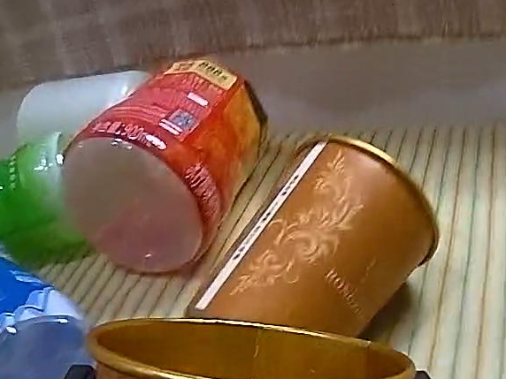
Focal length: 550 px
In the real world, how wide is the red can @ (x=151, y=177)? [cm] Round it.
approximately 8 centimetres
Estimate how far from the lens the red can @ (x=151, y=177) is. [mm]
approximately 239 millimetres
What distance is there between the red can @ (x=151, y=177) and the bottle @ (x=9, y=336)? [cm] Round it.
approximately 10 centimetres
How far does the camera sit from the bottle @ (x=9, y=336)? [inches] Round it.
approximately 7 inches
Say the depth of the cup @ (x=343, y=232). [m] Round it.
approximately 0.19 metres
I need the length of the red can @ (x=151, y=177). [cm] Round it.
approximately 12 centimetres
